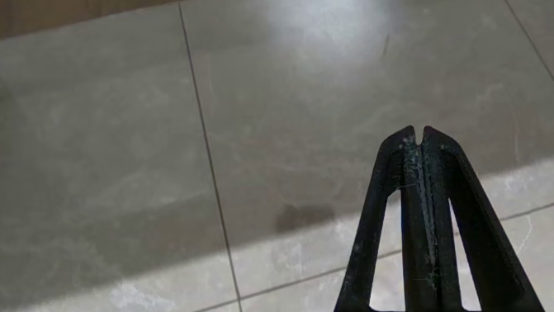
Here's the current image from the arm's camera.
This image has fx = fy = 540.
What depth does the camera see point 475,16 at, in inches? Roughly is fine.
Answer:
I'd estimate 39 in.
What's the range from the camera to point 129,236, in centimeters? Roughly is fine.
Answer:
It's about 85 cm away.
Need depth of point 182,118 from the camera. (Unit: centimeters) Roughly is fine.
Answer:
95 cm from the camera.
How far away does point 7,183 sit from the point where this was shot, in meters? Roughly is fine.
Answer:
Somewhere near 0.93 m.
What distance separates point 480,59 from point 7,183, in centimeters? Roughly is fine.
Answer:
About 81 cm apart.
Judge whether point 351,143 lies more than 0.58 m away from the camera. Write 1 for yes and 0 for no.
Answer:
1
